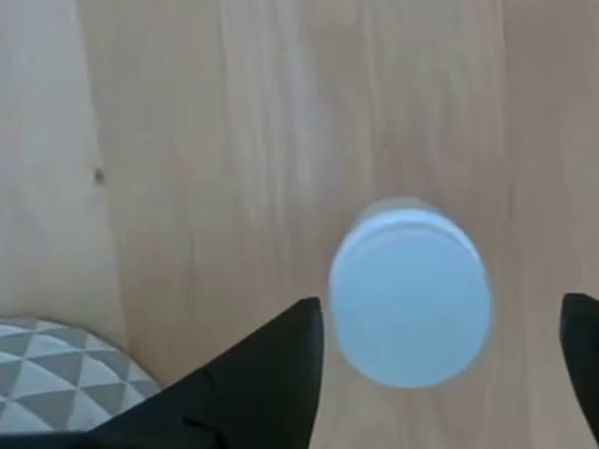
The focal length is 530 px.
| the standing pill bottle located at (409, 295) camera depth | 111 millimetres |
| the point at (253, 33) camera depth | 182 millimetres |
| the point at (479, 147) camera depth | 173 millimetres |
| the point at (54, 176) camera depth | 198 millimetres |
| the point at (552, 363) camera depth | 176 millimetres |
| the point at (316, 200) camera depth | 184 millimetres |
